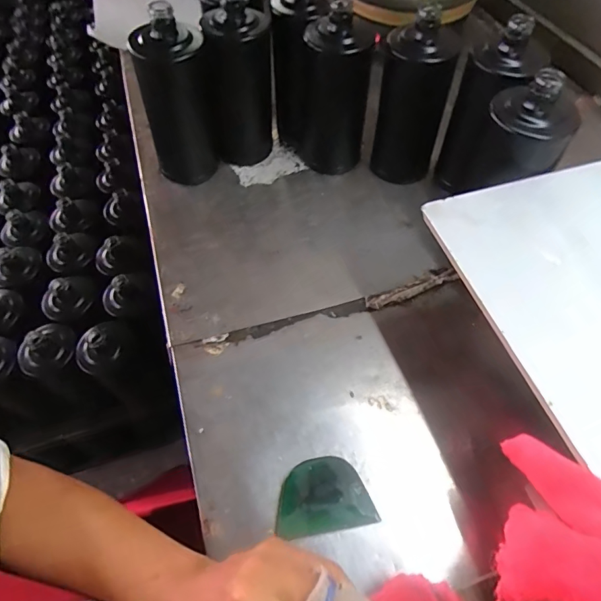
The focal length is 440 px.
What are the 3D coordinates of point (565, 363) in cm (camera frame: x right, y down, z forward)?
(21.1, 5.0, 34.7)

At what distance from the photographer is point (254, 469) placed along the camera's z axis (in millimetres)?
378

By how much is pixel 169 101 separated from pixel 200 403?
33.5 cm

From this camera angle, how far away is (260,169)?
0.60 meters

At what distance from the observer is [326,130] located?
58.2cm

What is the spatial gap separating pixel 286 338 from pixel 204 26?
36.8cm

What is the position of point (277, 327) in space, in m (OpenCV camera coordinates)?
(-0.024, 0.029, 0.463)

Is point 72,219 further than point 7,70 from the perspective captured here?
No

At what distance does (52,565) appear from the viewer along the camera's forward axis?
294 millimetres

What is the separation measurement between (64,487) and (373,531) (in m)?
0.24

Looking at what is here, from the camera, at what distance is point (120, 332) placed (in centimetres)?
61.6

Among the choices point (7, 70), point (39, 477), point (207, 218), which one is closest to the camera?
point (39, 477)

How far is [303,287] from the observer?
48.9 centimetres

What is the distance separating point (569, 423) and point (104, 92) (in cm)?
100.3

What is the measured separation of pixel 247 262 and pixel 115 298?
0.807 ft

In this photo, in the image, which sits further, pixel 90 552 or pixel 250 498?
pixel 250 498

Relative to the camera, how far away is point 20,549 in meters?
0.30

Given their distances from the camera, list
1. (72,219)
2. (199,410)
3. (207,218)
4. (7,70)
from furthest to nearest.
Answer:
(7,70)
(72,219)
(207,218)
(199,410)

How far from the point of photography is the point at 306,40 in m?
0.47

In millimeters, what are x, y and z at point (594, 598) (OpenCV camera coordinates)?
(156, 158, 234)

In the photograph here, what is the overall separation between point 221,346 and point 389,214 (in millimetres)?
270

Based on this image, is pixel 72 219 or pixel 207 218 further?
pixel 72 219

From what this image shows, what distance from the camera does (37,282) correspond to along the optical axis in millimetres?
694
